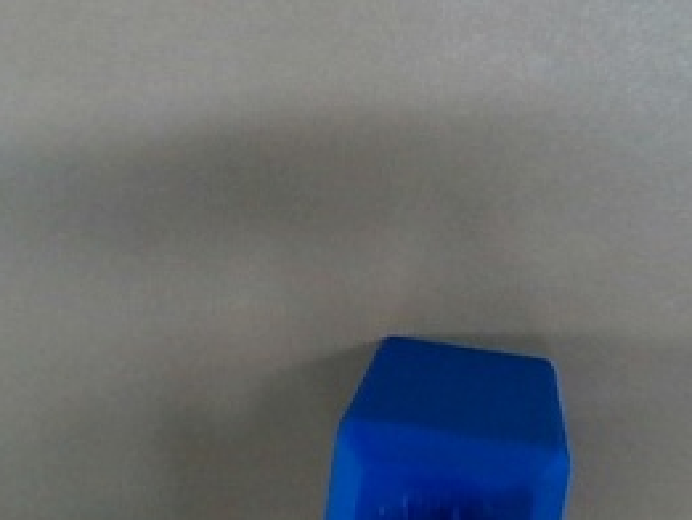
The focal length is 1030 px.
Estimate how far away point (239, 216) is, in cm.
26.1
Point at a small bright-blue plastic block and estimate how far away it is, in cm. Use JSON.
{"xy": [449, 476], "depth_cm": 19.9}
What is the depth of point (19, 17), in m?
0.256
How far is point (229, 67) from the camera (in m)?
0.257
